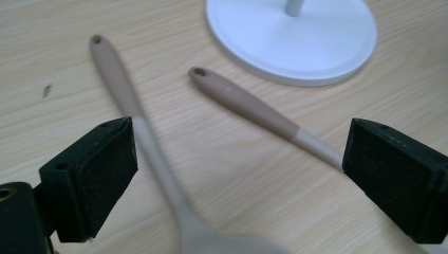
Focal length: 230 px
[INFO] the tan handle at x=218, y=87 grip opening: 21 mm
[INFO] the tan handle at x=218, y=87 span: 116 mm
